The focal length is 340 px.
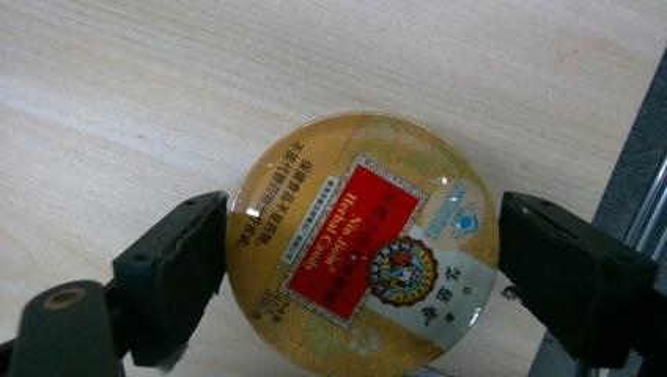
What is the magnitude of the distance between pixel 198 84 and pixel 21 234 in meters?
0.076

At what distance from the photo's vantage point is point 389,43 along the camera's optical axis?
4.15 inches

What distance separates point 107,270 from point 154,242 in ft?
0.199

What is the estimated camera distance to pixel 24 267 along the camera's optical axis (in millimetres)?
111

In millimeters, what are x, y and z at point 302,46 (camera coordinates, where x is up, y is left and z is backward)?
(44, 9, -105)

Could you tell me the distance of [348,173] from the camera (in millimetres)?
84

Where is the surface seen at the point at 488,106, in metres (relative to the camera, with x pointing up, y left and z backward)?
(0.026, -0.049, -0.107)

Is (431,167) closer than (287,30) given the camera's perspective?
Yes

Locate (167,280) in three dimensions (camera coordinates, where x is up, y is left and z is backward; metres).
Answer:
(-0.017, 0.030, -0.062)

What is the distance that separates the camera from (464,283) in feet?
0.287

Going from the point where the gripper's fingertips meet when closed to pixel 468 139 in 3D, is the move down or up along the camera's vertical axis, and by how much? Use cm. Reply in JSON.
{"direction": "up", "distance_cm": 2.2}

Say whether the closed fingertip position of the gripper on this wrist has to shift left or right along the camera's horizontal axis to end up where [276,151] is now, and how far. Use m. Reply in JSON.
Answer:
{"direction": "left", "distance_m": 0.023}

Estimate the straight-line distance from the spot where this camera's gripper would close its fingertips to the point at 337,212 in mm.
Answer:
29

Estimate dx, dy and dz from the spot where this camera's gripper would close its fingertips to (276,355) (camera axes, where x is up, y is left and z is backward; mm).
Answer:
(-49, 28, -1)

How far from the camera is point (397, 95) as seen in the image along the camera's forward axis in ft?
0.350

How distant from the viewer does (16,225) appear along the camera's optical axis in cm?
10.9

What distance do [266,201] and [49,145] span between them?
3.09 inches

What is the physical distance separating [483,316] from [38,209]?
14.9 cm

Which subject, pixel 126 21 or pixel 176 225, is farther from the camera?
pixel 126 21

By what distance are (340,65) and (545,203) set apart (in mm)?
69

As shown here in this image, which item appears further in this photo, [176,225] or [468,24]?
[468,24]

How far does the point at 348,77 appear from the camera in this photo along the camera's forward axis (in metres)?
0.106

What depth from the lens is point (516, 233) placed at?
0.260 feet

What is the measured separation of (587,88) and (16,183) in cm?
18.3

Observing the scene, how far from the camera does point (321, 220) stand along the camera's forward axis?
8.5 centimetres
